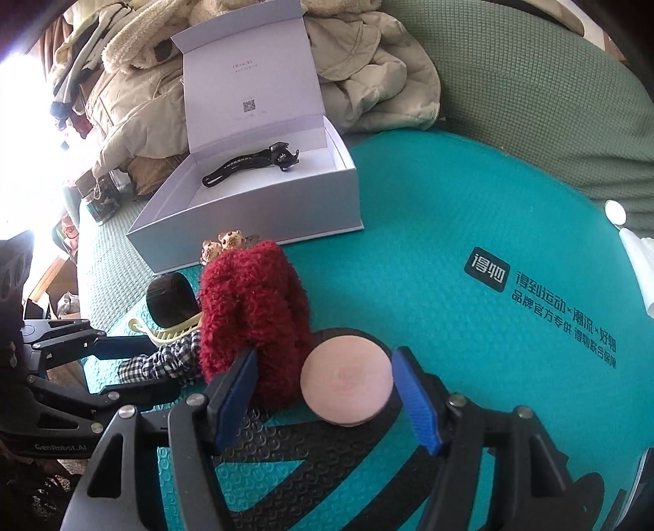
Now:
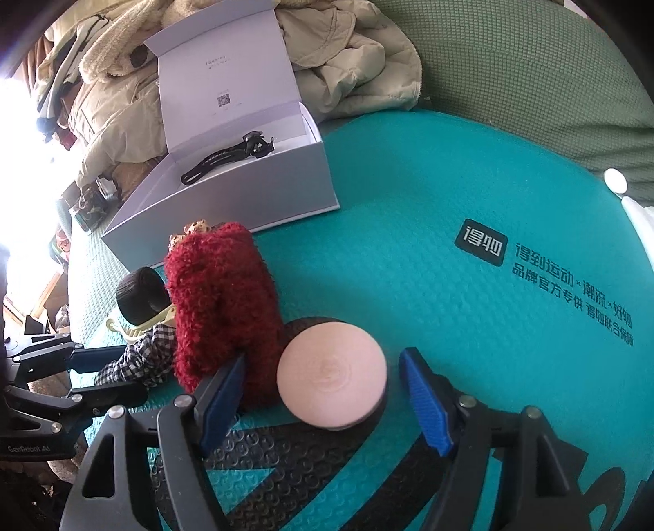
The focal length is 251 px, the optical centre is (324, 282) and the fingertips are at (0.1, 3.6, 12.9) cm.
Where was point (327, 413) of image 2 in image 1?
[343, 412]
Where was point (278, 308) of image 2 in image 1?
[306, 319]
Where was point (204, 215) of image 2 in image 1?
[235, 224]
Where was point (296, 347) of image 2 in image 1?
[319, 354]
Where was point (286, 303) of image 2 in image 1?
[312, 315]
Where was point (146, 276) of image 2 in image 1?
[178, 282]
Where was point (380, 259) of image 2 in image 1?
[398, 279]
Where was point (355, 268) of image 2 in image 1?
[376, 286]
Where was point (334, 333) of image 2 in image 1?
[353, 344]
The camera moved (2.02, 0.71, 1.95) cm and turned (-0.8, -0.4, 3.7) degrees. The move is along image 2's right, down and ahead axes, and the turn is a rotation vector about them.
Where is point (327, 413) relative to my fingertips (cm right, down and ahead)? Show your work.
In image 1: (343, 412)
Lens distortion: too large to triangulate
Estimated depth ≈ 9.6 cm
Right of the camera ≈ 0.1 cm
Down from the camera ≈ 5.6 cm
Offset = (right, down, depth) - fingertips = (0.1, 5.6, 9.6) - (0.1, 3.6, 12.9) = (0.0, 2.0, -3.3) cm
Between the fingers? maybe
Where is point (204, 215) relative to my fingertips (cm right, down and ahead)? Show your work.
In image 1: (235, 224)
Lens distortion: too large to triangulate
Estimated depth ≈ 18.1 cm
Right of the camera ≈ -9.7 cm
Down from the camera ≈ -5.4 cm
Offset = (right, down, depth) - fingertips = (-9.7, -5.4, 18.1) - (0.1, 3.6, 12.9) = (-9.8, -9.0, 5.2) cm
Between the fingers? no
